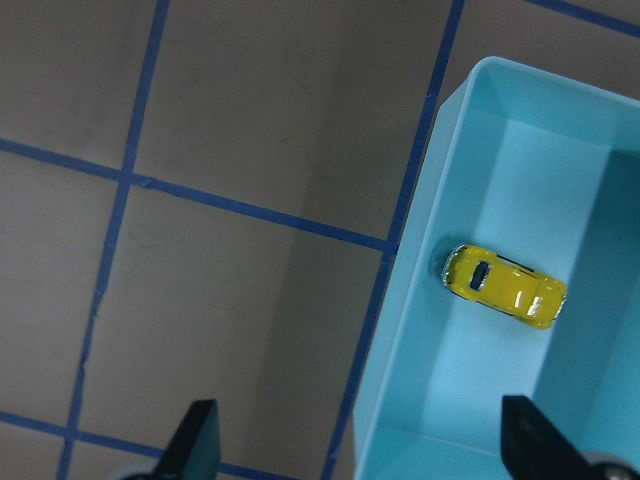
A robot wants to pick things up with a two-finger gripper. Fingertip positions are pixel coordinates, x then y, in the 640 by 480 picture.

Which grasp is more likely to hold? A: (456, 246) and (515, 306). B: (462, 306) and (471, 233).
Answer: B

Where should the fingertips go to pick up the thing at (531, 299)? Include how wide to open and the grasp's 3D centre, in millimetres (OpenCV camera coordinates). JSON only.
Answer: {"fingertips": [[483, 314], [514, 250]], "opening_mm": 63, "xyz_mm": [156, 36, 409]}

